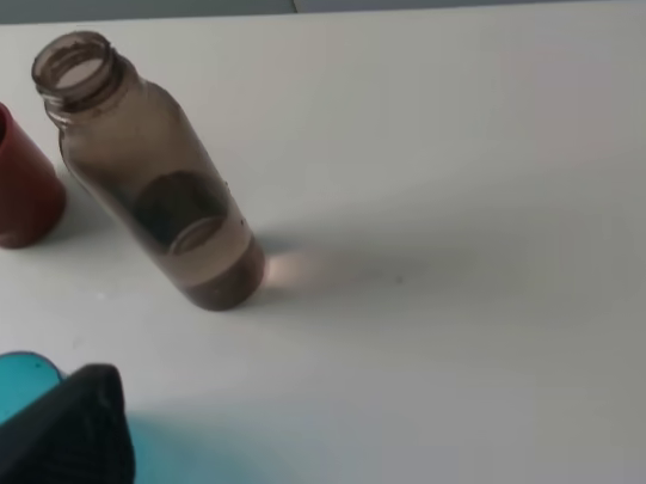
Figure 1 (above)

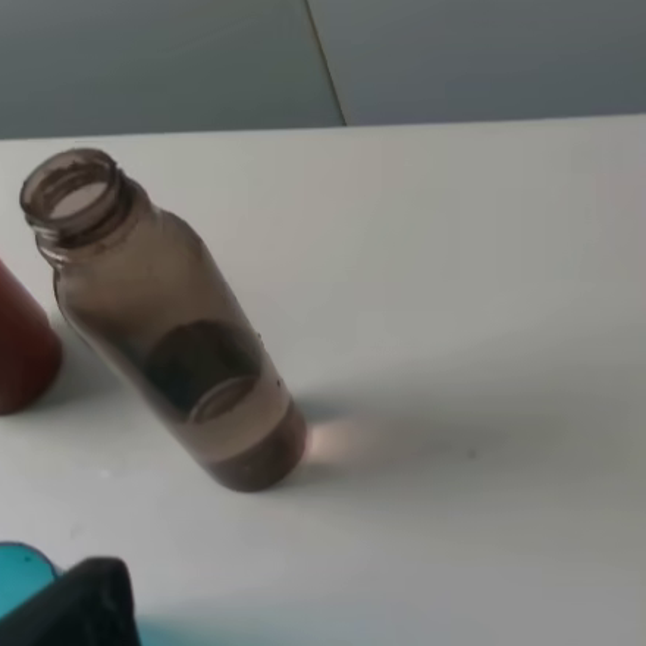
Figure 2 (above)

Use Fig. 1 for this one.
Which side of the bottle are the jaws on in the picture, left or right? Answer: right
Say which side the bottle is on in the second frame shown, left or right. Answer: left
